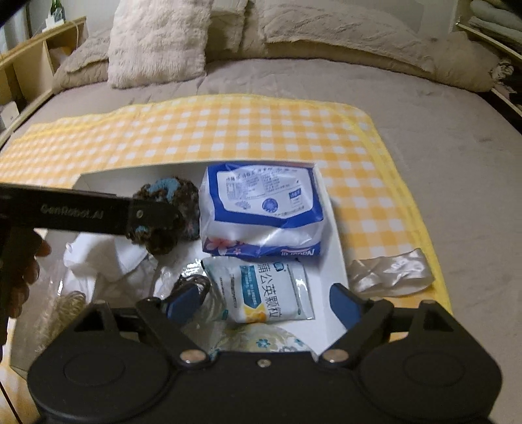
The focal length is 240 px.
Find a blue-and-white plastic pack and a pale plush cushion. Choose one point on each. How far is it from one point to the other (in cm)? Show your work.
Blue-and-white plastic pack: at (258, 211), depth ≈ 22.1 cm
Pale plush cushion: at (158, 38), depth ≈ 47.2 cm
Difference across the image ≈ 58.5 cm
Depth difference = 47.2 - 22.1 = 25.1 cm
Straight-line distance = √(difference across the image² + depth difference²) = √(58.5² + 25.1²) = 63.7 cm
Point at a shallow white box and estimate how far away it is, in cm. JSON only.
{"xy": [325, 270], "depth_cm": 22.2}
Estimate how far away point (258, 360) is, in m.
0.055
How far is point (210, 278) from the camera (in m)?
0.210
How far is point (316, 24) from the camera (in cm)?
58.9
